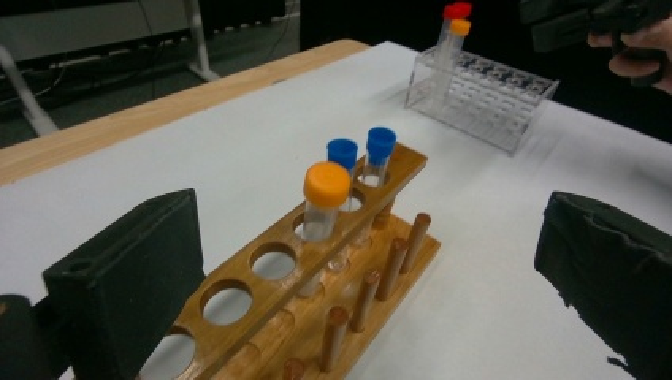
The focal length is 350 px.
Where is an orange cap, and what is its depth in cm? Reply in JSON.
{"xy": [327, 178], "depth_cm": 15.7}
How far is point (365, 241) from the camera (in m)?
0.273
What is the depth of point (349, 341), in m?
0.213
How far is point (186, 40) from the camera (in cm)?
209.1
